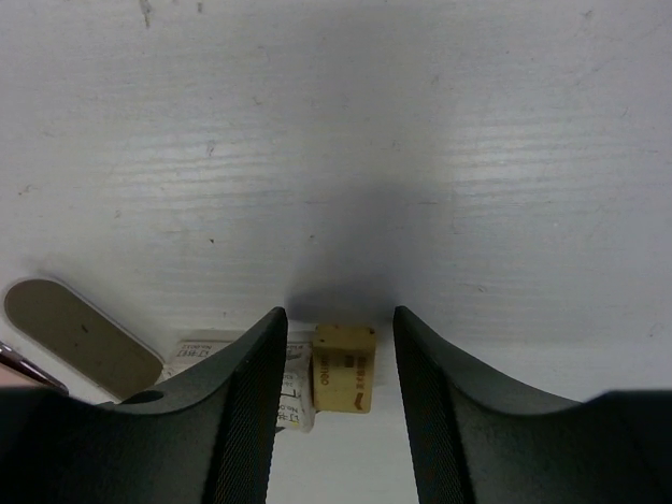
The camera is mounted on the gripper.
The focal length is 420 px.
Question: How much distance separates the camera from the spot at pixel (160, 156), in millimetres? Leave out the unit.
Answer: 130

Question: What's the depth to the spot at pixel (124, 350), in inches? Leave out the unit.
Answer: 6.1

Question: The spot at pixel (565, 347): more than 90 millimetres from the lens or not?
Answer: yes

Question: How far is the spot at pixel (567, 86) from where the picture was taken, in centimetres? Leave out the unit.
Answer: 11.2

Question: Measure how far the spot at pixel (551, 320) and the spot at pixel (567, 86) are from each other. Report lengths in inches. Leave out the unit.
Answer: 3.1

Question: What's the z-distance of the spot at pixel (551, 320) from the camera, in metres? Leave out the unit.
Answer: 0.147

